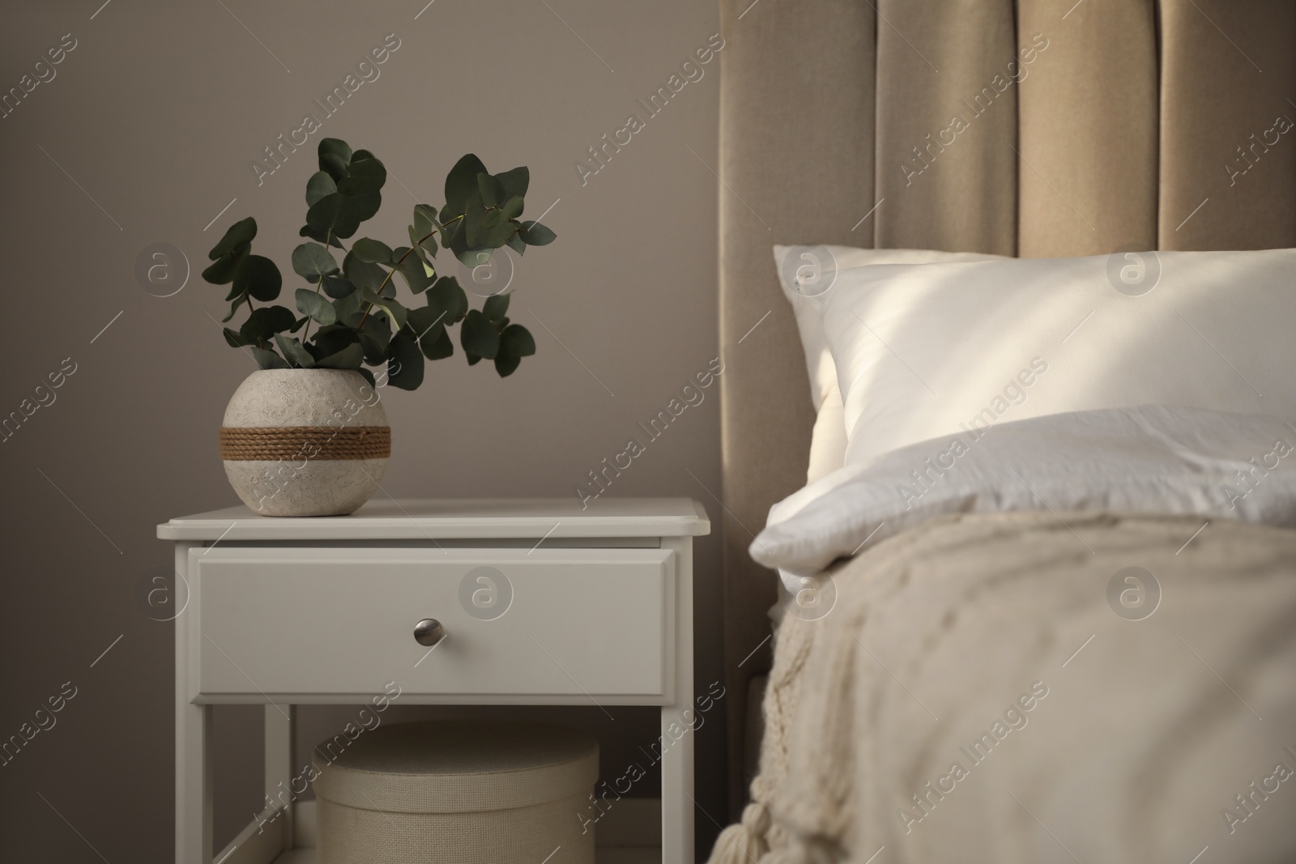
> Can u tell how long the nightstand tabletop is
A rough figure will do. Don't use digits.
Forty-seven centimetres.
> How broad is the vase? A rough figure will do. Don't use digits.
Fifteen centimetres.
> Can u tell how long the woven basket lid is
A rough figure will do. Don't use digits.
Twenty-five centimetres.
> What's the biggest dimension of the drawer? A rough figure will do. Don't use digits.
Forty-one centimetres.
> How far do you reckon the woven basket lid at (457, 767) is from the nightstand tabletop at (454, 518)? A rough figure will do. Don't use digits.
Twenty-two centimetres.
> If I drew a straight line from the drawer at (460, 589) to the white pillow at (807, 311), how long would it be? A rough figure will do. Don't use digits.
Fifty-one centimetres.
